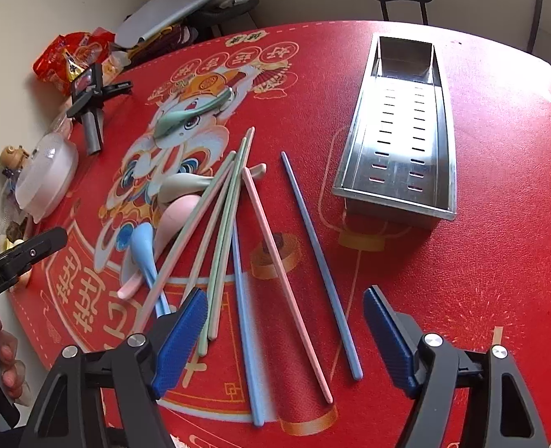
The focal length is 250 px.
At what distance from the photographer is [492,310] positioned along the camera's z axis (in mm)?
143

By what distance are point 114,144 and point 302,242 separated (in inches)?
17.06

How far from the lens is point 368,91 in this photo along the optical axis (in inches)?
8.97

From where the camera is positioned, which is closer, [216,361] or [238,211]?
[216,361]

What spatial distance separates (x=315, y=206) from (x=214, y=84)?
1.017 ft

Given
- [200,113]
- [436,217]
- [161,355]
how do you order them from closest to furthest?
[161,355] → [436,217] → [200,113]

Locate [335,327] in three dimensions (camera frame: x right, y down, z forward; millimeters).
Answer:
(47, 81, 183)

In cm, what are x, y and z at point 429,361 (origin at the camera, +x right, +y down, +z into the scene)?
(4.9, 4.5, 6.2)

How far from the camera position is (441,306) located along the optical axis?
6.39 inches

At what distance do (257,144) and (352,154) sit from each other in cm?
12.7

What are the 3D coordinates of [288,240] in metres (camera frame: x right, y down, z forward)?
(0.011, 0.015, 0.226)

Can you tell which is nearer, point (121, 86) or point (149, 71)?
point (121, 86)

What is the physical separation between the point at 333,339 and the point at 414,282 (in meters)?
0.079

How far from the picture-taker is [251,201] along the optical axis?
25.6cm

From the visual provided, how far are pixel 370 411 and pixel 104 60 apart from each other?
1.076 m

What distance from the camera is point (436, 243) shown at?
0.603 feet

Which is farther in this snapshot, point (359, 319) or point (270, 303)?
point (270, 303)

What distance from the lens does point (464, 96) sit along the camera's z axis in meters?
0.234

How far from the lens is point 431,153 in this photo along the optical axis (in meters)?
0.217

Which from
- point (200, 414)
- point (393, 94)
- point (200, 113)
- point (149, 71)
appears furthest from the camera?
point (149, 71)

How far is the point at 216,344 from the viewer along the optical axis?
204 millimetres

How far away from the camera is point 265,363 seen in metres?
0.186

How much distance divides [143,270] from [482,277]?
1.076ft
